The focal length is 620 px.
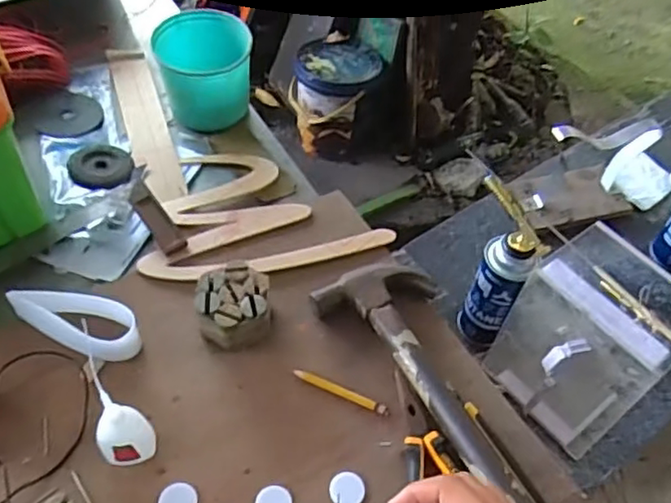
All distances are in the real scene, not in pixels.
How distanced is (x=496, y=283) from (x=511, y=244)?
0.179ft

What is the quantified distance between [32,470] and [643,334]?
576 mm

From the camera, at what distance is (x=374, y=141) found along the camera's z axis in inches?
65.10

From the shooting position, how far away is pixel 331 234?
2.318 ft

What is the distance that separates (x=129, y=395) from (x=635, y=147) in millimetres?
796

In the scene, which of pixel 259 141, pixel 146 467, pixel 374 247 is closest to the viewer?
pixel 146 467

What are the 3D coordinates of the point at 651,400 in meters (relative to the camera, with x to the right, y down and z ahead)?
(0.412, 0.195, 0.812)

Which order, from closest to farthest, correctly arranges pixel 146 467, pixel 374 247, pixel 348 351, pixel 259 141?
pixel 146 467, pixel 348 351, pixel 374 247, pixel 259 141

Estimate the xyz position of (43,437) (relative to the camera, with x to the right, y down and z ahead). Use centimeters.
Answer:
(-26.0, 16.6, 55.6)

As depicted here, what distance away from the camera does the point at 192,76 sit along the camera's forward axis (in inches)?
28.99

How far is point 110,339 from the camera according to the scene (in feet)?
1.917

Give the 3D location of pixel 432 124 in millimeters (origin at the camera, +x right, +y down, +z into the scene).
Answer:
(264, -345, 1689)

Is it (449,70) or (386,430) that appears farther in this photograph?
(449,70)

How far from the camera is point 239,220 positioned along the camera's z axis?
0.712 m

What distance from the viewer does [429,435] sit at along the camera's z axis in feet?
1.822

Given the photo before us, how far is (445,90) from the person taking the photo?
67.43 inches

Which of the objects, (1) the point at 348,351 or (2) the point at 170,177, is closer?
(1) the point at 348,351

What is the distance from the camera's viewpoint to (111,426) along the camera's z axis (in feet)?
1.629

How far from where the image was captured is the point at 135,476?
1.764ft

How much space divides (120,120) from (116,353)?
37.3 centimetres

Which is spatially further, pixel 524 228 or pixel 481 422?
pixel 524 228

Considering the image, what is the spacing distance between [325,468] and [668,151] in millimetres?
878

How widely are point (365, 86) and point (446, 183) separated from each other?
34.0 centimetres
